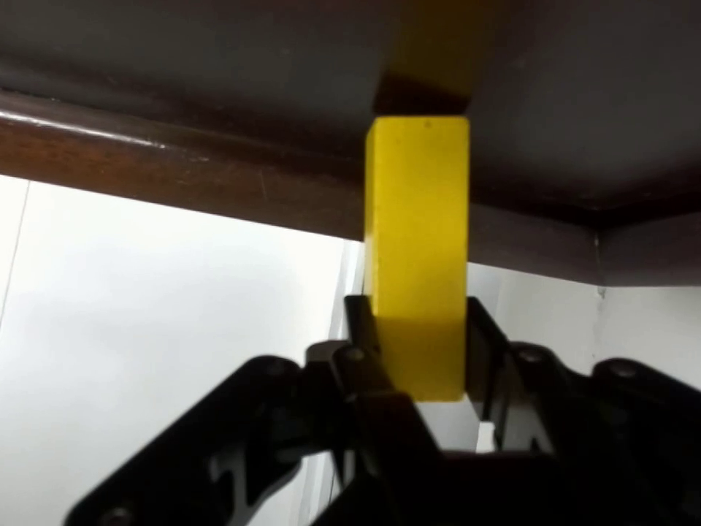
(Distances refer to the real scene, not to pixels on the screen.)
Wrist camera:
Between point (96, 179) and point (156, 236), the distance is 1049 millimeters.
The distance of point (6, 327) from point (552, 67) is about 1364 millimeters.
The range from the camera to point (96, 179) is 218 millimeters.
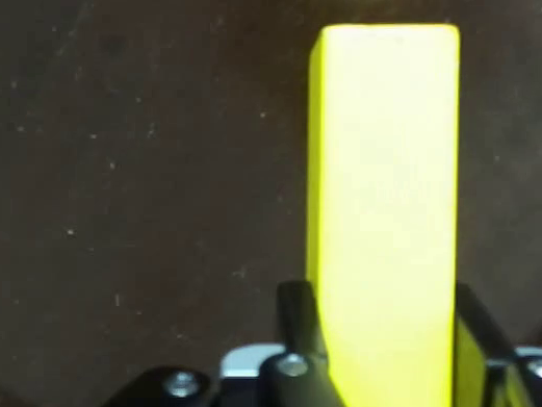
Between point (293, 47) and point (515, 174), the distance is 74 millimeters.
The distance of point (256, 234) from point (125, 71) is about 64 millimeters.
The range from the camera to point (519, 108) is 217 millimeters.
